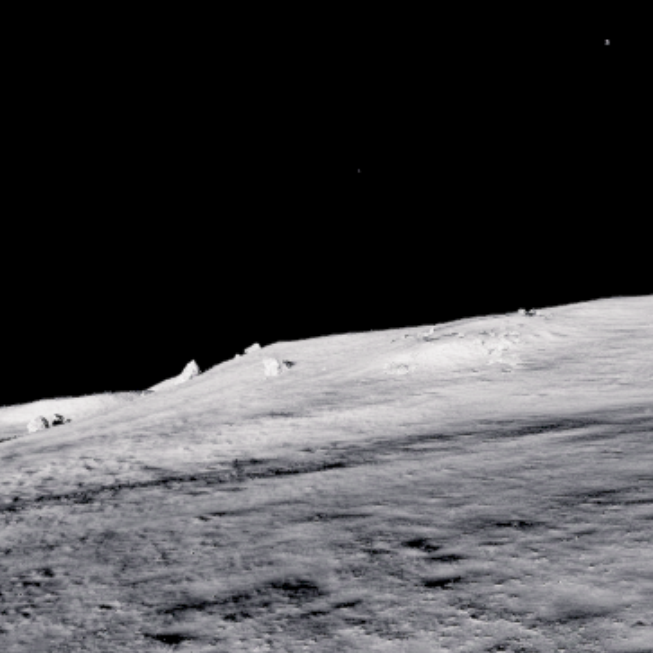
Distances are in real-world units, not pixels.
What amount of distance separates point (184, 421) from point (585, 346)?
34.4 meters

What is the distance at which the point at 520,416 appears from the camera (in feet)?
91.3

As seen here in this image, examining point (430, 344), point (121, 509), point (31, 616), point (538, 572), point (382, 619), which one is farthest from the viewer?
point (430, 344)

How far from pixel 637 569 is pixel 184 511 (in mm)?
13139

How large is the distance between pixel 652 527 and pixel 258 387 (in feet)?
187

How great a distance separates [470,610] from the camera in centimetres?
751

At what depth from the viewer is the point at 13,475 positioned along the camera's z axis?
124ft

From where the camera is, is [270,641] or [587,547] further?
[587,547]

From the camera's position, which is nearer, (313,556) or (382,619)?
(382,619)

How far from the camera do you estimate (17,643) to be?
942cm

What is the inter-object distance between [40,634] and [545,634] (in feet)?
24.2

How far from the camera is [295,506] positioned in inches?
625

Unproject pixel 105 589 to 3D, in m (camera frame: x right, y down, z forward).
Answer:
(-3.86, 4.62, 11.37)

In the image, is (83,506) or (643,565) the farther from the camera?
(83,506)

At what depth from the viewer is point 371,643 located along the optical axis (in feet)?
23.5

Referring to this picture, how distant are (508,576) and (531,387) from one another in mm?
30122

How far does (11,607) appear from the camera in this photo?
11308 millimetres

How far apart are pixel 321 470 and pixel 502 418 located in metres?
11.1

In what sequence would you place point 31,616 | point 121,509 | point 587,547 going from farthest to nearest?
point 121,509 > point 31,616 > point 587,547

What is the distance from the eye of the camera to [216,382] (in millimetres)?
76793

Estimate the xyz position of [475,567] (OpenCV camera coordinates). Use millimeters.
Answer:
(2291, 3576, 8955)

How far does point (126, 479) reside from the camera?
93.3ft

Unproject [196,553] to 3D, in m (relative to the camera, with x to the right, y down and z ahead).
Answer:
(-2.56, 4.59, 12.80)
